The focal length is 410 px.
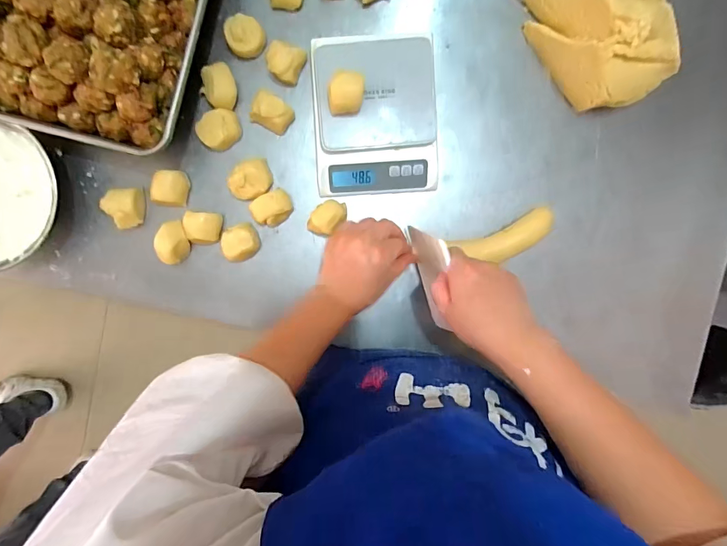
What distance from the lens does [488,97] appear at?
20.54 inches

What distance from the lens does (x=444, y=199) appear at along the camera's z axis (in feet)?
1.74

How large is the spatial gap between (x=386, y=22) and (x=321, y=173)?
213mm

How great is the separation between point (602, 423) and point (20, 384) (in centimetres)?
156.1

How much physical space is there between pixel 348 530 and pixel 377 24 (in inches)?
21.16

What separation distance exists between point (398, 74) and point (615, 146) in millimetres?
295

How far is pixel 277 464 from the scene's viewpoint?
13.27 inches

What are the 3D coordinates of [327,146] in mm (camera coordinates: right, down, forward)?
(-45, -154, 483)

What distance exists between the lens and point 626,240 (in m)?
0.55

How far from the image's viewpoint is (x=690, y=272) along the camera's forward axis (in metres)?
0.55

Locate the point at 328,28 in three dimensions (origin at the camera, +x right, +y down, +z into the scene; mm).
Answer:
(-45, -313, 501)

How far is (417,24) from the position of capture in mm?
506

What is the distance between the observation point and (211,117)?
1.565 feet

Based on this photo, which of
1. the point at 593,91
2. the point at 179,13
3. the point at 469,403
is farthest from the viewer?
the point at 593,91

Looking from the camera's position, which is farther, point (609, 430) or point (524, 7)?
point (524, 7)

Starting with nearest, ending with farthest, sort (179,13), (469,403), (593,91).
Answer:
(469,403) → (179,13) → (593,91)

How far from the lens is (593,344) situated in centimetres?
54.3

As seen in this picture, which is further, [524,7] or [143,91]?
[524,7]

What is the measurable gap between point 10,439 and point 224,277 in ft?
3.58

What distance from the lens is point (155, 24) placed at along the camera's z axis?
42.2 centimetres

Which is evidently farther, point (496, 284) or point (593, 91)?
point (593, 91)

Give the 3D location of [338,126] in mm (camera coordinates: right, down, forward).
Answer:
(-31, -176, 479)

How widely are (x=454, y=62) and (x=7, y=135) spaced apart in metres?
0.55
